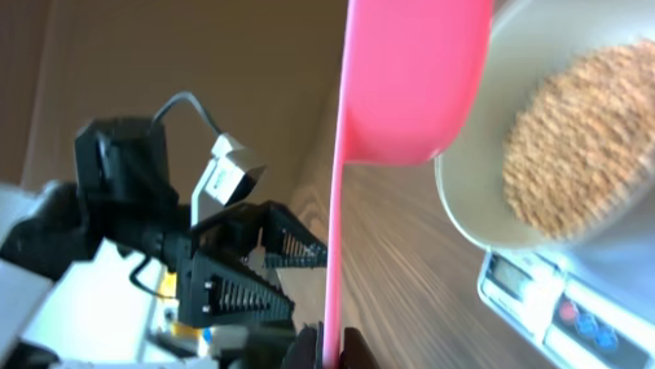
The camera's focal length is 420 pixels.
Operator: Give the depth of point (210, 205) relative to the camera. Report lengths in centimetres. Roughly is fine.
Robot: 35 centimetres
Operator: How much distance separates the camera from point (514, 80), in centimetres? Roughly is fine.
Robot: 31 centimetres
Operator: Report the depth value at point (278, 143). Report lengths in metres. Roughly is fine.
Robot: 1.03 metres
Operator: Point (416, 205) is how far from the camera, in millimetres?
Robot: 518 millimetres
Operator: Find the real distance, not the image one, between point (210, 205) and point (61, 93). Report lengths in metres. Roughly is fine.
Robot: 0.78 metres
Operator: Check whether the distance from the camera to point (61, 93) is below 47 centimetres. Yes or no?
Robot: no
